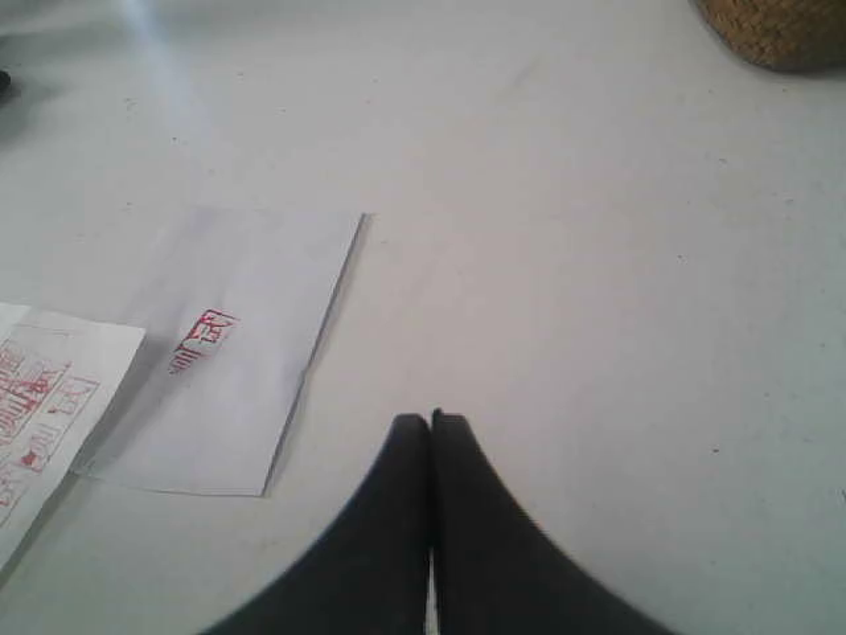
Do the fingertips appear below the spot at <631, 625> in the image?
no
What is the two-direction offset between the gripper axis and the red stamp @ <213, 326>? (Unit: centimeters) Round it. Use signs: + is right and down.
(-9, 5)
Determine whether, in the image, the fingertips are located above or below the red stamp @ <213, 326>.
below
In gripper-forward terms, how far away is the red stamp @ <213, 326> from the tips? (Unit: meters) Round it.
0.16
